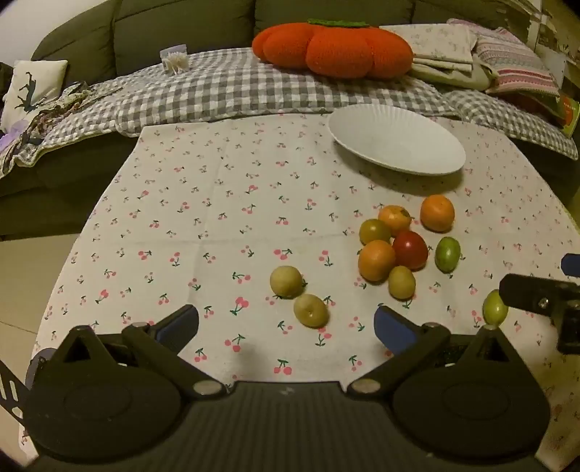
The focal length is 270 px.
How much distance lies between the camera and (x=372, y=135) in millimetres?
403

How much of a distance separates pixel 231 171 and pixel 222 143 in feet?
0.291

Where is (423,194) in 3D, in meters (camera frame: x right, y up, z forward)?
(0.182, 0.067, 0.322)

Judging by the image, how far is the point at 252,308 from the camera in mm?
233

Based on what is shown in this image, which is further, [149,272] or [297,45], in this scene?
[297,45]

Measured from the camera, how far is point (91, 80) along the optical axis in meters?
0.747

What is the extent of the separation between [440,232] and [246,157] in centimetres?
28.8

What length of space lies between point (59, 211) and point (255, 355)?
84.0 cm

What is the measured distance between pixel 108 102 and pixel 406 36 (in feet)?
2.860

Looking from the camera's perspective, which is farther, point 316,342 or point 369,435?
point 316,342

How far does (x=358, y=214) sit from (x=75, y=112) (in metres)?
0.836

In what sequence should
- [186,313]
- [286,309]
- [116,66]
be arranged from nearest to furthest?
[186,313] → [286,309] → [116,66]

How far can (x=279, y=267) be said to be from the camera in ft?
0.789

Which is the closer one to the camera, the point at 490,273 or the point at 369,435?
the point at 369,435

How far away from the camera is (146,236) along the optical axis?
29.1cm

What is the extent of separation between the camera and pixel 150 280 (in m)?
0.252

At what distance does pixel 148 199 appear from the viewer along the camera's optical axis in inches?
13.06

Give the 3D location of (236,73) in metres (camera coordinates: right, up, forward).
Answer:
(-0.104, 0.358, 0.478)

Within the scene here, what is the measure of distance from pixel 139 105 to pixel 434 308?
61.6cm

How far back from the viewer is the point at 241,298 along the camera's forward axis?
0.785 ft

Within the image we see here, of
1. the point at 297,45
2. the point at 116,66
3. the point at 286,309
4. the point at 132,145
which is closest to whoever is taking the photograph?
the point at 286,309

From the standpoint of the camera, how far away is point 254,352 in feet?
0.677

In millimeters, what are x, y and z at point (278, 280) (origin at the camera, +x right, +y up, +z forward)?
(-7, -31, 231)
